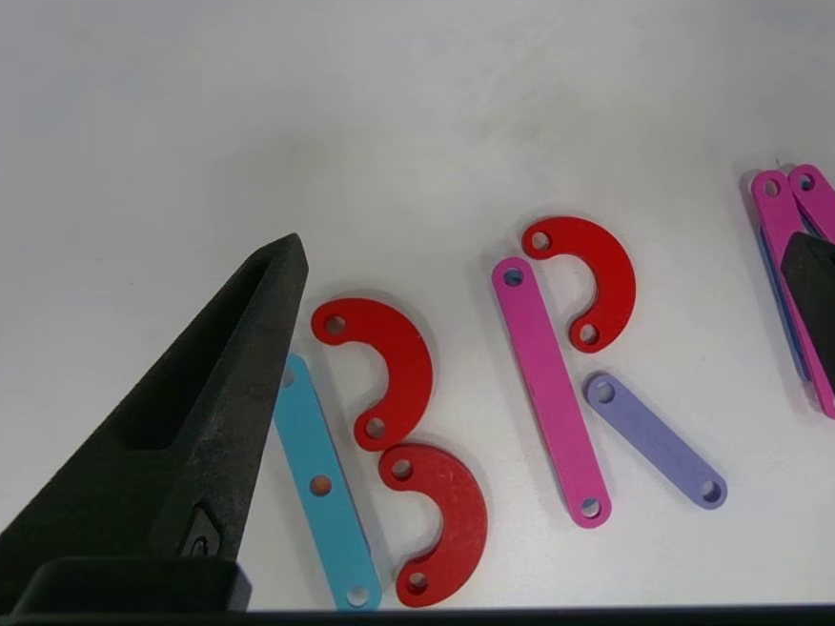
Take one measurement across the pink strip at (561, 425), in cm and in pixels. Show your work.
True size: about 13.1 cm
Opposite edges: (506, 259), (595, 526)
Apparent size = sqrt((595 - 506)^2 + (526 - 259)^2) = 281 px
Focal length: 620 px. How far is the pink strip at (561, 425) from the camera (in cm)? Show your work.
Depth = focal length * true size / apparent size = 620 * 13.1 / 281 = 28.9 cm
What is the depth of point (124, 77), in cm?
28.9
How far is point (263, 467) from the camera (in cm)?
27.7
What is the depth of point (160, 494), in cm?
6.9
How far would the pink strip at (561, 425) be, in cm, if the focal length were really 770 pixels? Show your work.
Depth = focal length * true size / apparent size = 770 * 13.1 / 281 = 35.9 cm
